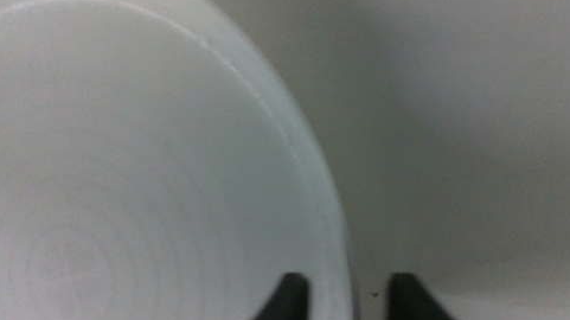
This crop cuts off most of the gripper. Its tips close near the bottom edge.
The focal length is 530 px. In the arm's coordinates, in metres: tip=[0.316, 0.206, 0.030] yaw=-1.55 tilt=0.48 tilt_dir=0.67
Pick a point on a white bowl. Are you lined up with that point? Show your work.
White bowl: pixel (94, 193)
Going straight down, the gripper lands at: (350, 311)
Gap right in the image ≈ -0.067 m
Gap up in the image ≈ 0.026 m
Image right, in the arm's axes = (cos(yaw), sin(yaw)) = (cos(-1.55), sin(-1.55)) = (0.021, -1.000)
Image up, in the arm's axes = (-sin(yaw), cos(yaw)) = (1.000, 0.021)
Move = gap right × image right + gap up × image up = -0.067 × (0.021, -1.000) + 0.026 × (1.000, 0.021) = (0.025, 0.068) m
Target = tip + move = (0.316, 0.206) + (0.025, 0.068) = (0.341, 0.274) m
Distance to move = √(0.025² + 0.068²) = 0.072 m
Lined up (within 0.02 m)? 0.072 ≥ 0.02, so no
